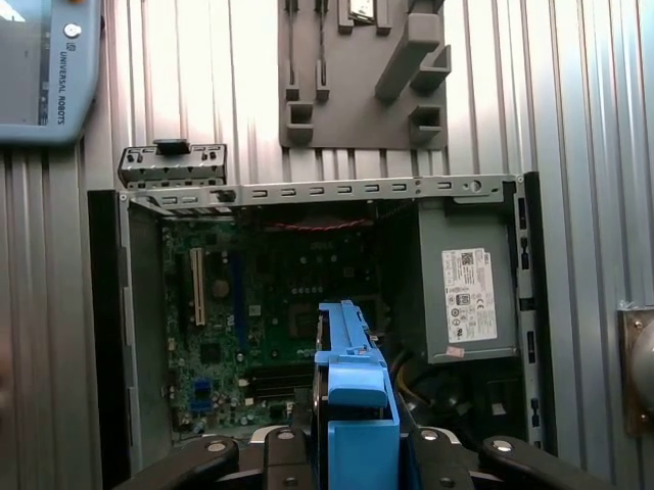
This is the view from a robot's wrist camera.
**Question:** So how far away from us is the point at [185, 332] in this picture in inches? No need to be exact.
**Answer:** 18 in

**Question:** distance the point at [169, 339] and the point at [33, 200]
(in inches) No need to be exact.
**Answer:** 9 in

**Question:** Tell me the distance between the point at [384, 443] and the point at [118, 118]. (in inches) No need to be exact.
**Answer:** 20 in

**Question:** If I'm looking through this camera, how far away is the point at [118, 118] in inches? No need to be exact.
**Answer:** 19 in

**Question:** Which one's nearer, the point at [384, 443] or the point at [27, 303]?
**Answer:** the point at [384, 443]

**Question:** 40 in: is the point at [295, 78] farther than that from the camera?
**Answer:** no

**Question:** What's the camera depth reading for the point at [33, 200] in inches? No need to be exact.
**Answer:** 18 in

